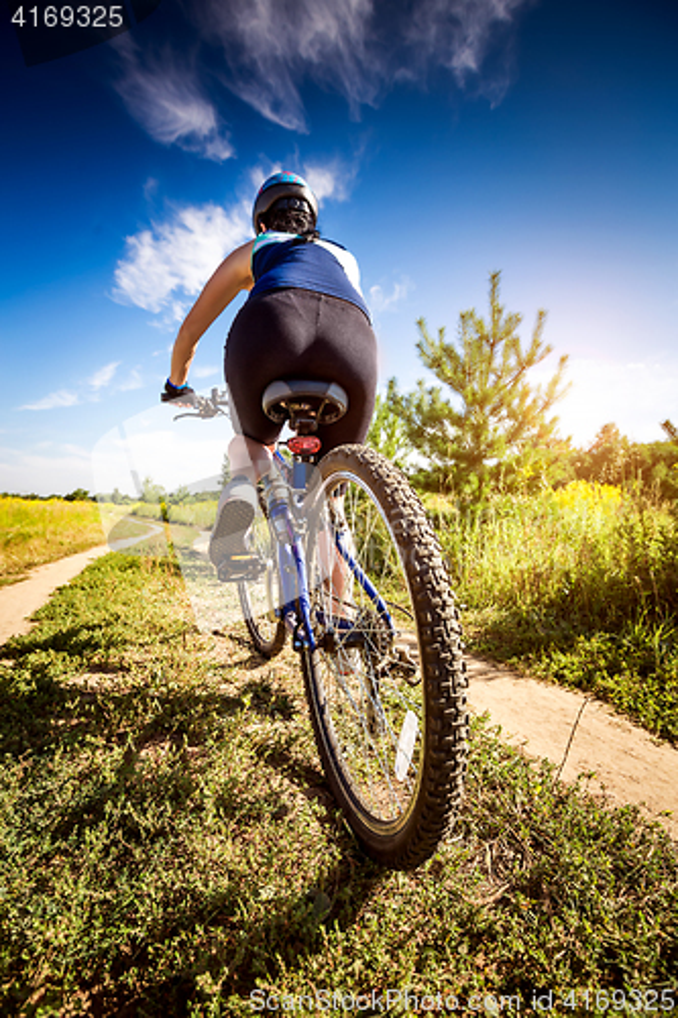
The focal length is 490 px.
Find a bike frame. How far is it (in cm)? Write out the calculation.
Pixel: (298, 567)
Edge pixels: (277, 450), (316, 646)
Size in pixels = √((316 − 277)² + (646 − 450)²) = 200 px
Real size ≈ 54.7 cm
Distance from the camera = focal length × real size / size in pixels = 490 × 54.7 / 200 = 134.0 cm
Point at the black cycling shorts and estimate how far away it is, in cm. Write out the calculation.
Pixel: (304, 357)
Edge pixels: (227, 341), (375, 377)
Size in pixels = √((375 − 227)² + (377 − 341)²) = 152 px
Real size ≈ 39.2 cm
Distance from the camera = focal length × real size / size in pixels = 490 × 39.2 / 152 = 126.4 cm
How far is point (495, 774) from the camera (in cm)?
123.8
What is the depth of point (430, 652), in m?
0.865
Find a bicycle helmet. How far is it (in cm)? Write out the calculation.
Pixel: (281, 192)
Edge pixels: (255, 202), (308, 188)
Size in pixels = √((308 − 255)² + (202 − 188)²) = 55 px
Real size ≈ 17.1 cm
Distance from the camera = focal length × real size / size in pixels = 490 × 17.1 / 55 = 152.3 cm
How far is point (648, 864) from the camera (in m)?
0.998
